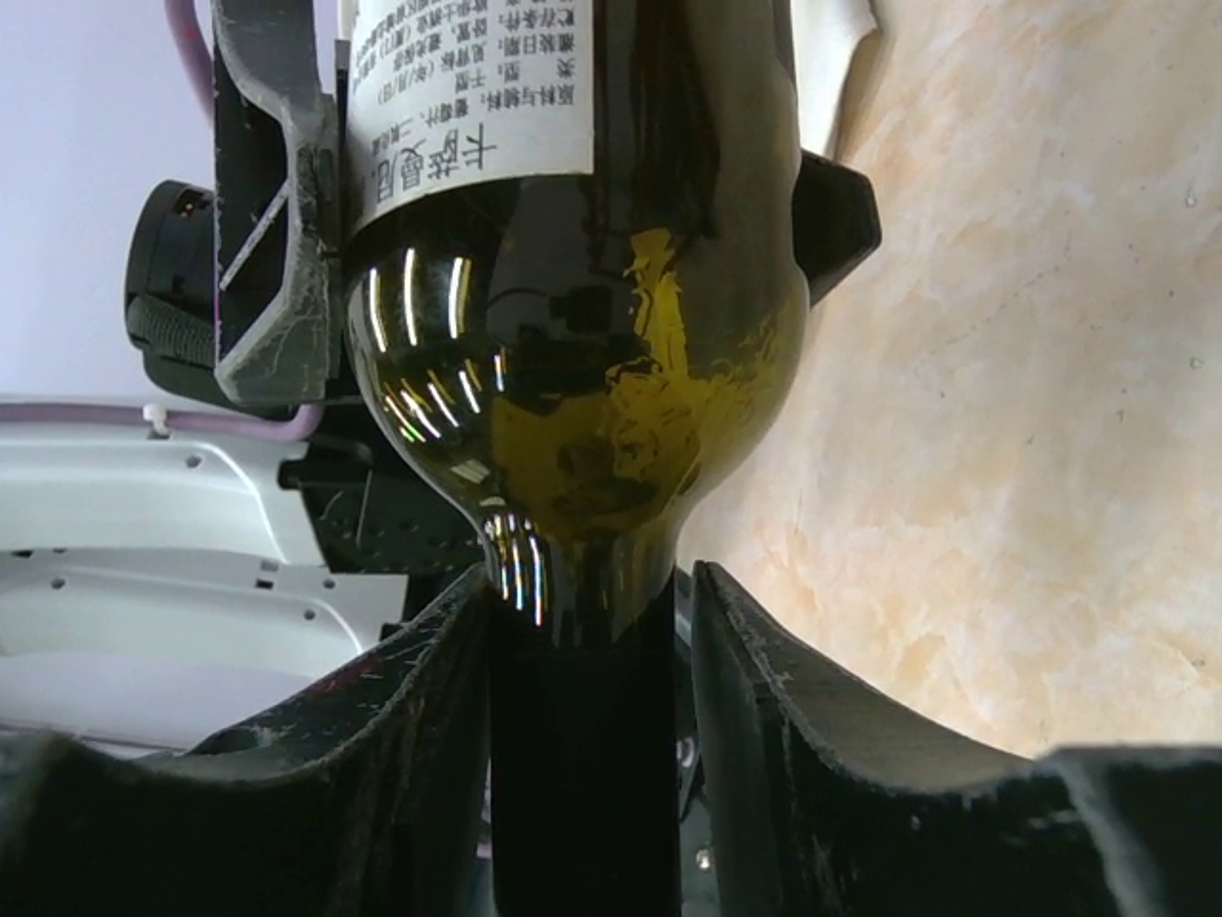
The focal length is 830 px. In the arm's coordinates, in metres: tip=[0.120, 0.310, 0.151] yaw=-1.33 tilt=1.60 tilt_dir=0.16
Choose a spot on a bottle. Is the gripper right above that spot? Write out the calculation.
Bottle: at (577, 281)
Going straight down, the gripper lands at: (1183, 713)
Error right in the picture ≈ 0.056 m (as if seen from straight overhead; perspective puts the point's pixel left of the landing spot)
Error up in the picture ≈ 0.001 m
Picture right, in the arm's axes = (cos(yaw), sin(yaw)) = (cos(-1.33), sin(-1.33)) = (0.238, -0.971)
Picture up, in the arm's axes = (-sin(yaw), cos(yaw)) = (0.971, 0.238)
Move = error right * picture right + error up * picture up = 0.056 * (0.238, -0.971) + 0.001 * (0.971, 0.238) = (0.014, -0.054) m
Target = tip + move = (0.120, 0.310) + (0.014, -0.054) = (0.134, 0.256) m
Distance to move = sqrt(0.014^2 + (-0.054)^2) = 0.056 m
Lined up (within 0.02 m)? 0.056 >= 0.02, so no
